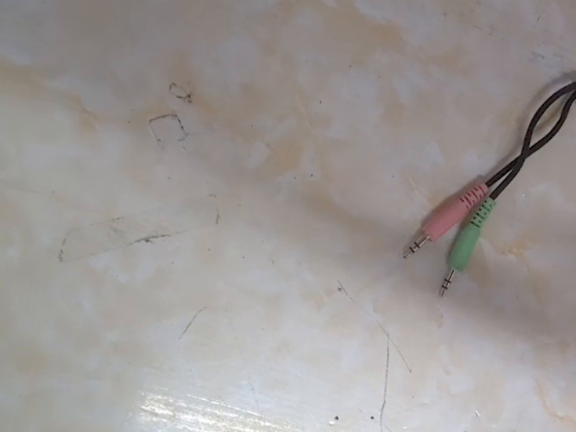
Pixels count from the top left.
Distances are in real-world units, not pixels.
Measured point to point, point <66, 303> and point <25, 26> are 10.5 centimeters apart.
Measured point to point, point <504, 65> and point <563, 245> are 8.5 centimeters apart.
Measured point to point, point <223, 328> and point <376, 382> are 7.7 centimeters apart.
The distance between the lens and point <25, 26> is 23.0 centimeters.
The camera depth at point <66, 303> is 23.6 centimeters.
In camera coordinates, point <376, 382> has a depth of 24.6 centimeters.
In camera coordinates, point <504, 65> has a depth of 24.1 centimeters.
